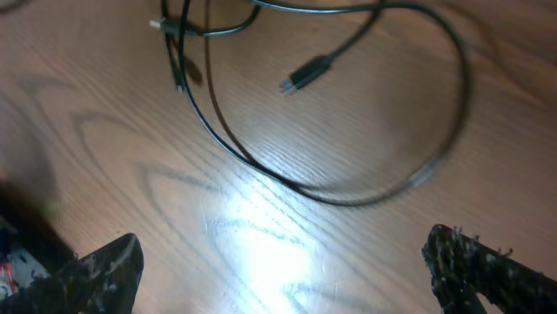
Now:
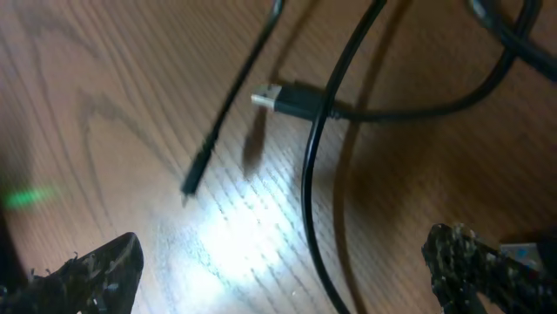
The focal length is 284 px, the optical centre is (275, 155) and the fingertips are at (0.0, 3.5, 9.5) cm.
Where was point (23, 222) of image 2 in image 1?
[61, 218]
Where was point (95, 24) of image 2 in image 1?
[68, 70]
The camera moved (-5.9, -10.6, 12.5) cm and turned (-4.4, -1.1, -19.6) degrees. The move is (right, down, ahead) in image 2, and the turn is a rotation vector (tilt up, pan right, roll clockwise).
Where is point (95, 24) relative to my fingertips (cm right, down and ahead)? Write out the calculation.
Same point in image 1: (68, 70)
Lens distortion: small
With the camera's turn undone = (68, 70) rotated by (4.4, 1.1, 19.6) degrees = (114, -19)
Disparity in y = -19 − 24 = -43 px
Pixels from centre = -19 − 155 = -174 px
Depth = (focal length × move down − pixels from centre × move ahead) / disparity = (284 × (-10.6) − (-174) × 12.5) / (-43) = (-3010.4 − (-2175)) / (-43) = -835.4 / (-43) = 19.4 cm
Right of the camera ≈ -12.6 cm
Down from the camera ≈ -9.0 cm
From the fingertips = (right, down, depth) − fingertips = (-12.6, -9.0, 19.4) − (0.0, 3.5, 9.5) = (-12.6, -12.5, 9.9) cm
Between the fingers? no
